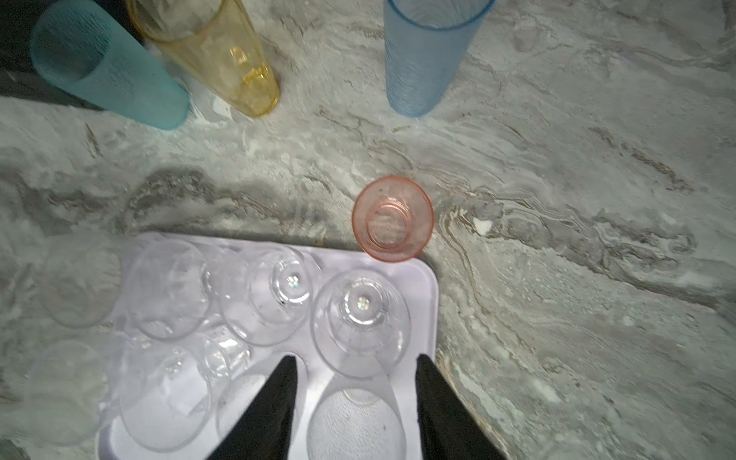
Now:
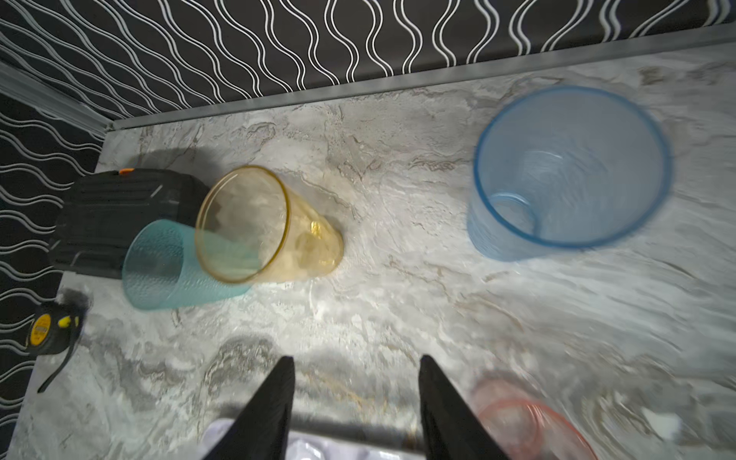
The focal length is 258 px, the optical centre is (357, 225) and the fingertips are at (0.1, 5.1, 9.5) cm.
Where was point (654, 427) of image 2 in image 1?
[477, 228]
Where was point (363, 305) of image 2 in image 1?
[293, 145]
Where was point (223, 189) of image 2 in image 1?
out of view
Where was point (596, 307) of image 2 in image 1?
[462, 154]
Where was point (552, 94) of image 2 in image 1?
out of view
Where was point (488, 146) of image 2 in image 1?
out of view
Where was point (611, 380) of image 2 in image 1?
[460, 201]
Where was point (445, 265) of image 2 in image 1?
[364, 118]
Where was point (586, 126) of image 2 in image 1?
out of view
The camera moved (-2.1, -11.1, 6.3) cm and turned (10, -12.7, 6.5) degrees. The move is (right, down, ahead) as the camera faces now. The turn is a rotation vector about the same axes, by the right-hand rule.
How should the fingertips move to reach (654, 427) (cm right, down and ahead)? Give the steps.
Same point in image 1: (477, 228)
Lens distortion: small, but non-square pixels can throw off triangulation
Depth ≈ 19.6 cm
Right of the camera ≈ 22.6 cm
Down from the camera ≈ 14.3 cm
Offset = (right, down, depth) - fingertips = (22.6, 14.3, 19.6) - (0.1, 5.1, 9.5) = (22.5, 9.2, 10.1) cm
Would closing now pinch that exact spot? no
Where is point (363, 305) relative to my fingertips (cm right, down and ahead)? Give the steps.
Same point in image 1: (293, 145)
Lens distortion: small, but non-square pixels can throw off triangulation
Depth ≈ 28.4 cm
Right of the camera ≈ 0.7 cm
Down from the camera ≈ 8.2 cm
Offset = (right, down, depth) - fingertips = (0.7, 8.2, 28.4) - (0.1, 5.1, 9.5) = (0.6, 3.1, 18.9) cm
Would closing now pinch that exact spot? no
